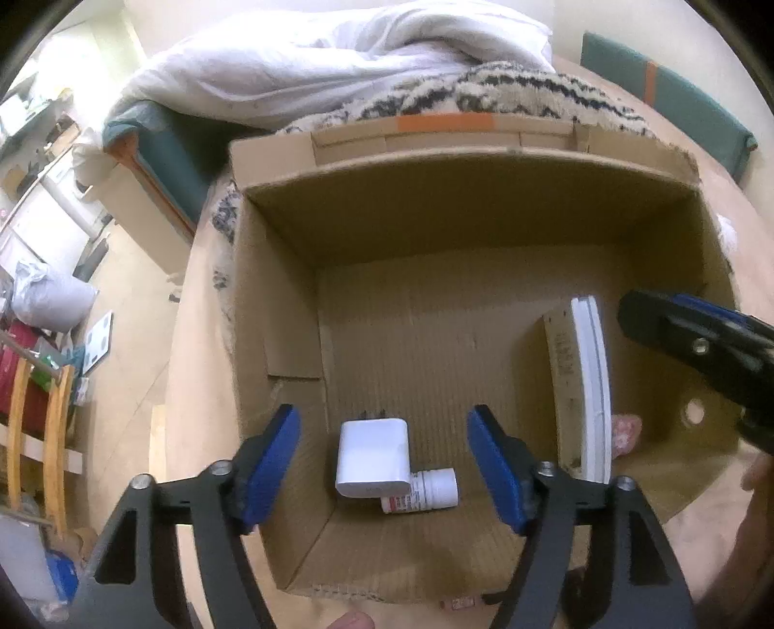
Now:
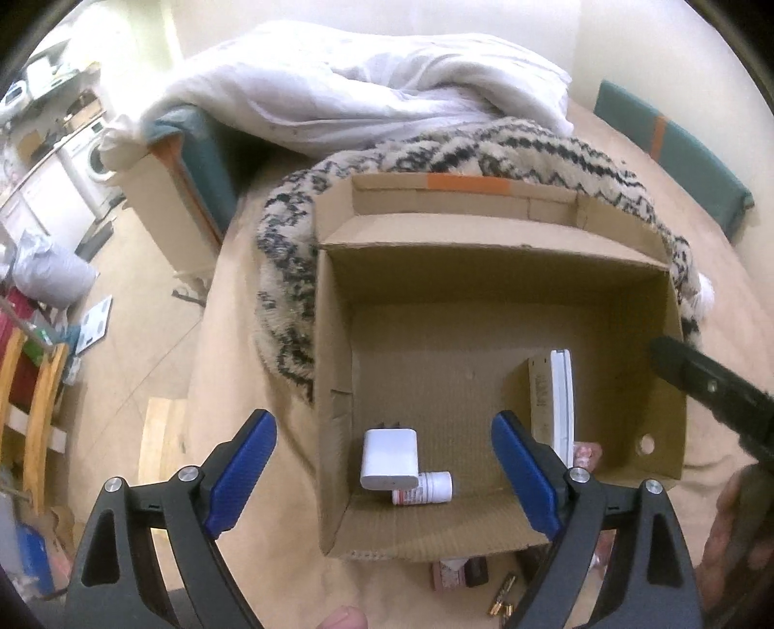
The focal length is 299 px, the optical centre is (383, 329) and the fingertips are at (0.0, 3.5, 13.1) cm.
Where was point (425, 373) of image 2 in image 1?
[414, 344]
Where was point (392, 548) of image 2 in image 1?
[371, 580]
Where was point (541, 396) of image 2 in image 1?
[564, 361]
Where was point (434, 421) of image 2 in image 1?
[430, 405]
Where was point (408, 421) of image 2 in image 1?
[397, 407]
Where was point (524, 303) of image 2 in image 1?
[530, 246]
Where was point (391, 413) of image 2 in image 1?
[376, 399]
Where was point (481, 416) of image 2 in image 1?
[490, 393]
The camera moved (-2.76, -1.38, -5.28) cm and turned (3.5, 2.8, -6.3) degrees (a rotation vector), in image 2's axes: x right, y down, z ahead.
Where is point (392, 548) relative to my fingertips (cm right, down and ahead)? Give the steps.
In image 1: (371, 580)
Lens distortion: too large to triangulate
Estimated depth ≈ 14.1 cm
Right of the camera ≈ 0.5 cm
Down from the camera ≈ 12.9 cm
Offset = (right, down, depth) − fingertips = (0.5, 12.9, 14.1) − (0.0, 3.5, 13.1) = (0.5, 9.4, 1.0) cm
Between the fingers? no
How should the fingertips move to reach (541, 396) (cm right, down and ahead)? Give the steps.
In image 1: (564, 361)
Lens distortion: too large to triangulate
Estimated depth ≈ 22.2 cm
Right of the camera ≈ 13.3 cm
Down from the camera ≈ 5.6 cm
Offset = (right, down, depth) − fingertips = (13.3, 5.6, 22.2) − (0.0, 3.5, 13.1) = (13.3, 2.1, 9.1) cm
Between the fingers? no
